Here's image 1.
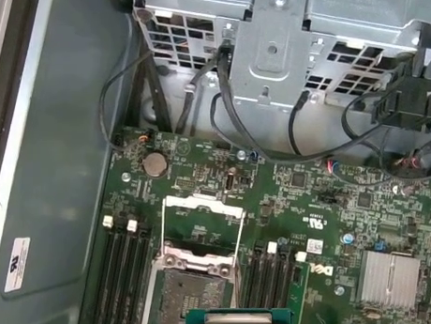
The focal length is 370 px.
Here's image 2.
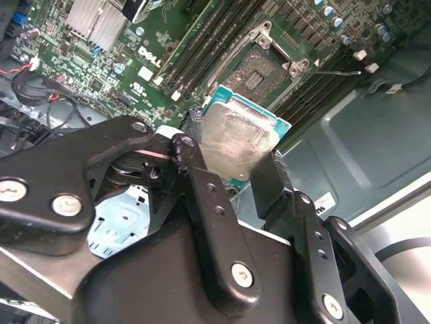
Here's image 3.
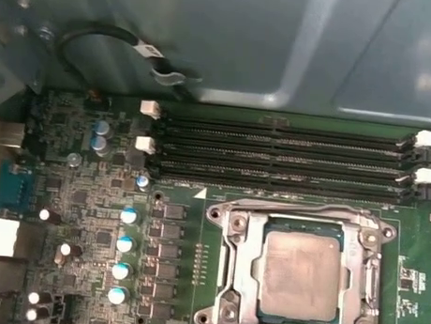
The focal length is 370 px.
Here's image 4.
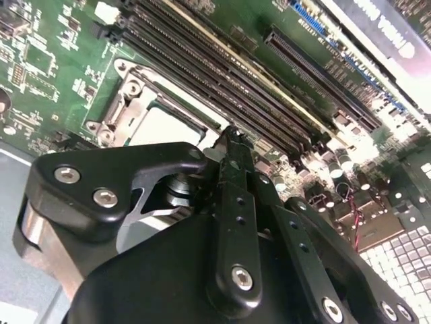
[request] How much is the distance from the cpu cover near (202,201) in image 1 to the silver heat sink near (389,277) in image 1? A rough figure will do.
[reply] Approximately 166 millimetres.
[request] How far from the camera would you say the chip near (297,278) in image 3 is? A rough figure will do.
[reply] It's about 188 millimetres away.
